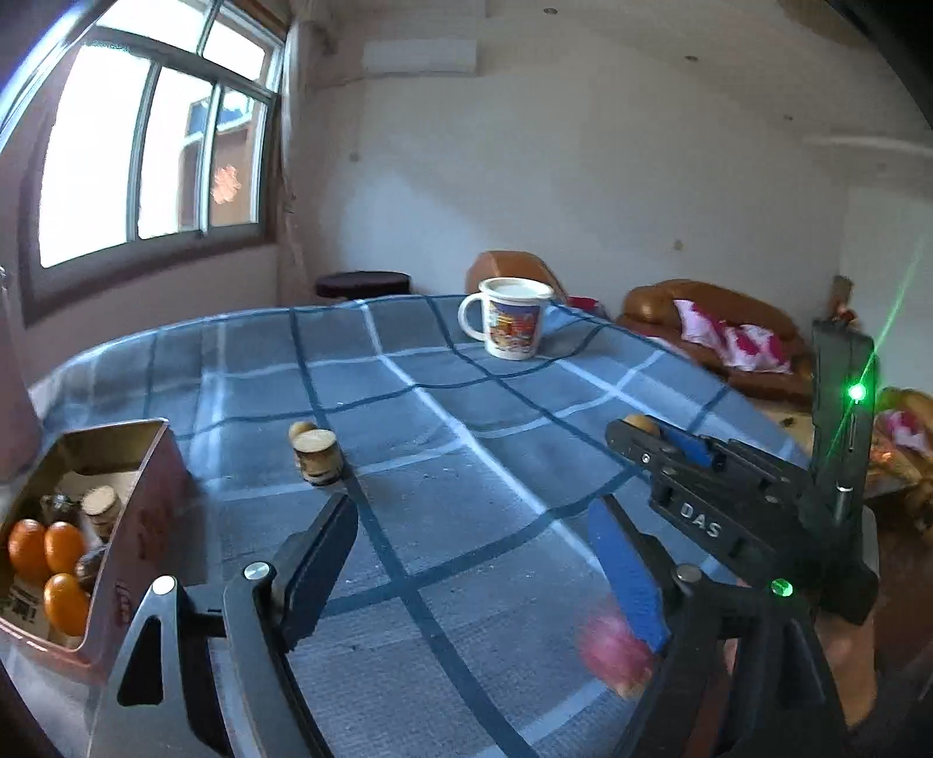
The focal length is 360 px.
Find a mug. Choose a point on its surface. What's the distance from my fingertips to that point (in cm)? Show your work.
Where the fingertips would meet: pixel (469, 495), depth ≈ 13.1 cm
Mug: pixel (513, 304), depth ≈ 44.4 cm
Forward = object depth - fingertip depth = 44.4 - 13.1 = 31.3 cm
Right of the fingertips ≈ 5.6 cm
Down from the fingertips ≈ -16.0 cm
Total distance = √(forward² + right² + down²) = √(31.3² + 5.6² + (-16.0)²) = 35.6 cm
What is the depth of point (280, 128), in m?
1.583
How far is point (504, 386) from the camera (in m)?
0.414
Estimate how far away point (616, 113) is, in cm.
186.9
